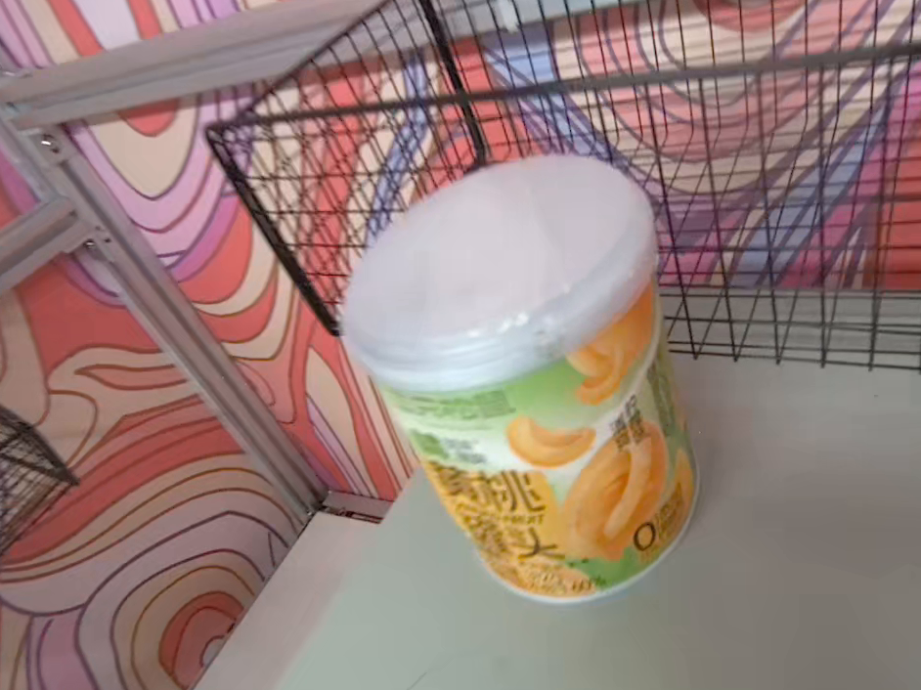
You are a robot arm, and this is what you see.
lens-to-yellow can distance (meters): 0.144
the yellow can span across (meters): 0.065
